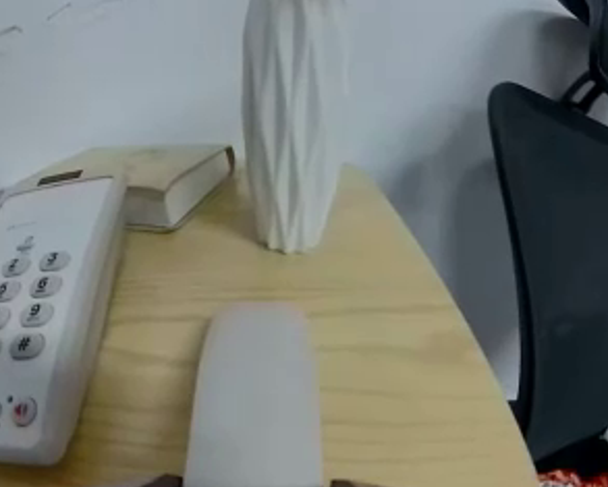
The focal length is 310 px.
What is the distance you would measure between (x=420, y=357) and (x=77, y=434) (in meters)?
0.193

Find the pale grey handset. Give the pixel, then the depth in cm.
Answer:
(250,419), 9.8 cm

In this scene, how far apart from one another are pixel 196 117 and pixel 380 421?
1.479 feet

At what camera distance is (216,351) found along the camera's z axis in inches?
4.83

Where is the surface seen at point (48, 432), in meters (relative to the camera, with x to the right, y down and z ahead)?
(-0.109, 0.076, 0.090)

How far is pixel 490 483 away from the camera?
0.109 meters

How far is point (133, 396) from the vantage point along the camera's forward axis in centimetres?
13.2

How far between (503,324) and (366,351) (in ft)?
2.328

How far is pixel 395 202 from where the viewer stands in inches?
21.13

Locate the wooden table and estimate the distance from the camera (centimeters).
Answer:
(420, 355), 17.5 centimeters

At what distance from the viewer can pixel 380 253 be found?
272 millimetres

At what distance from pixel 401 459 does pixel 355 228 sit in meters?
0.219

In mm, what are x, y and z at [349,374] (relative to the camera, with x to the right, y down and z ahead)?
(26, 69, 159)

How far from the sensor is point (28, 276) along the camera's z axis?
14.2 cm

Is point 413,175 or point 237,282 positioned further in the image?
point 413,175

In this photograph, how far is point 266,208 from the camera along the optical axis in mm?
239

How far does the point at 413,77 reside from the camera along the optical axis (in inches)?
17.50

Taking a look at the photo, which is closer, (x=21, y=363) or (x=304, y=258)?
(x=21, y=363)

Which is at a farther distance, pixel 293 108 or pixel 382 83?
pixel 382 83
